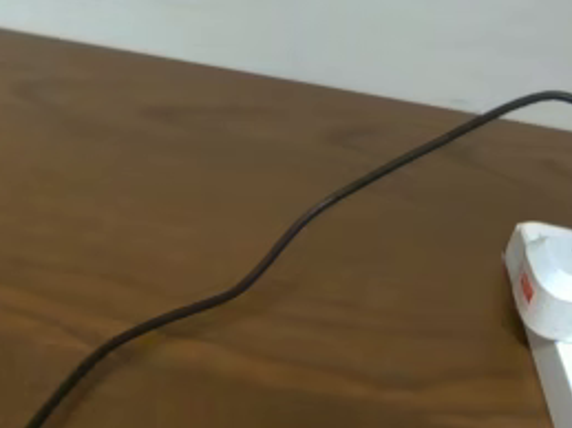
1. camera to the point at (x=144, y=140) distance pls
49.1 centimetres.
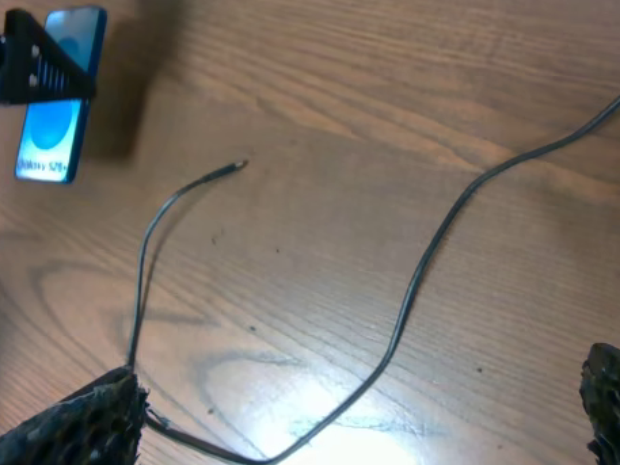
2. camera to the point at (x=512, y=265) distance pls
29.1 centimetres.
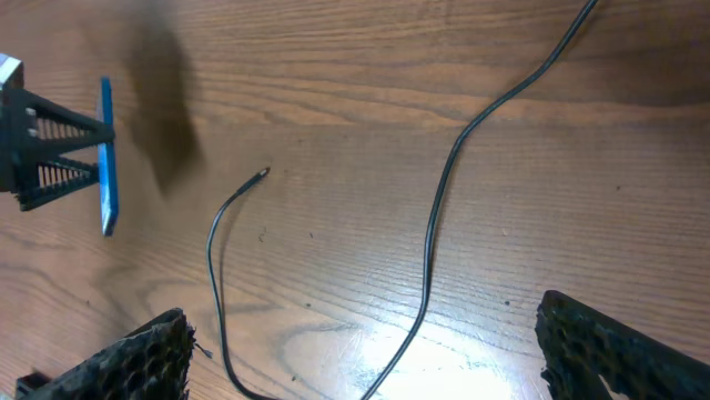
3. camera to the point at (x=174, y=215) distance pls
42.2 centimetres.
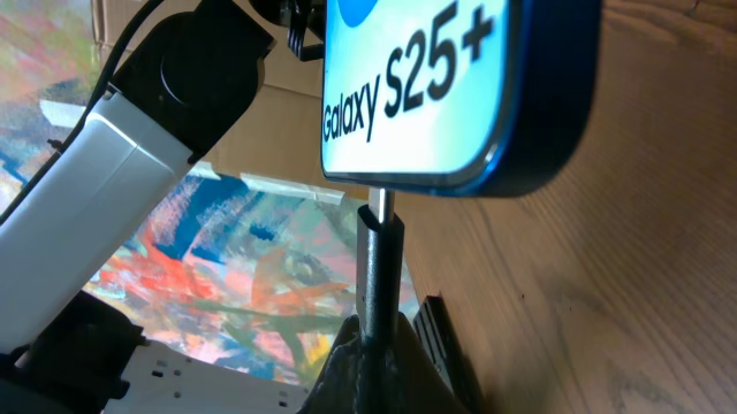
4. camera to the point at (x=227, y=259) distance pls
93.4 centimetres.
